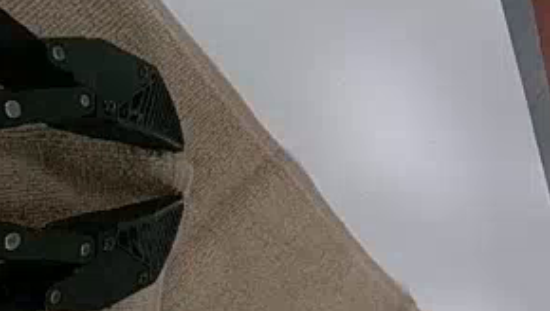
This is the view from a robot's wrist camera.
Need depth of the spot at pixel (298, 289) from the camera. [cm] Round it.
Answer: Depth: 27 centimetres.
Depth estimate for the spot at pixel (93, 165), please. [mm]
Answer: It's roughly 189 millimetres from the lens.
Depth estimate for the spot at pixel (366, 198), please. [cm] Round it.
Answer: 30 centimetres from the camera.
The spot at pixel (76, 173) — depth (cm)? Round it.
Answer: Estimated at 19 centimetres.
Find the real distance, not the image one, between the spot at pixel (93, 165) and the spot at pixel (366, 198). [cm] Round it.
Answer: They're about 18 centimetres apart.
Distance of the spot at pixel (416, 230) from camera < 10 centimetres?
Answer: no
